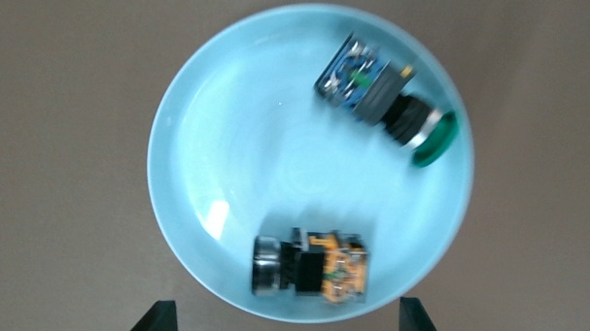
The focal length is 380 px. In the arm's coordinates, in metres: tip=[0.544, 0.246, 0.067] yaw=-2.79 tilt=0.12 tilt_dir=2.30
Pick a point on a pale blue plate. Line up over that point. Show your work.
Pale blue plate: pixel (251, 155)
Spot straight below the gripper: (291, 258)
Offset right in the picture ~ -0.024 m
Offset up in the picture ~ 0.054 m
Picture right, in the arm's axes = (cos(yaw), sin(yaw)) = (cos(-2.79), sin(-2.79)) = (-0.939, -0.344)
Picture up, in the arm's axes = (-sin(yaw), cos(yaw)) = (0.344, -0.939)
Move = offset right * picture right + offset up * picture up = -0.024 * (-0.939, -0.344) + 0.054 * (0.344, -0.939) = (0.041, -0.042) m
New position = tip + move = (0.544, 0.246) + (0.041, -0.042) = (0.585, 0.204) m
Distance to move = sqrt(0.041**2 + (-0.042)**2) = 0.059 m
Lined up before moving (within 0.02 m)? 0.059 >= 0.02, so no
